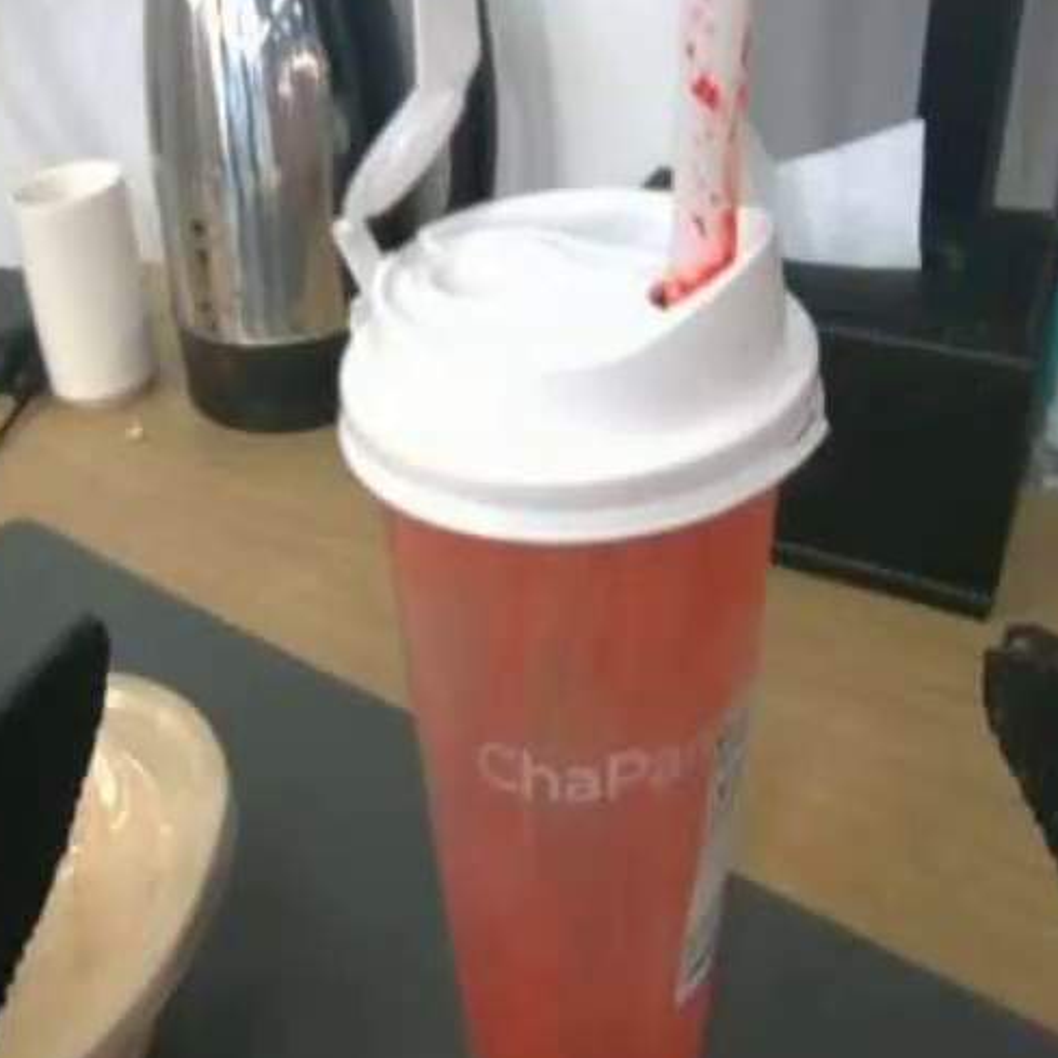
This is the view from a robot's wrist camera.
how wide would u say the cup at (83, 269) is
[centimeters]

It's about 6.6 centimeters across.

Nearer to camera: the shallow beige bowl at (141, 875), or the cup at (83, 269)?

I'd say the shallow beige bowl.

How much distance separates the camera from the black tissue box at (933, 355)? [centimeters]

Somewhere near 42.1 centimeters.

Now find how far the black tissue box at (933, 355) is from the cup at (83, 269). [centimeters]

~45.8 centimeters

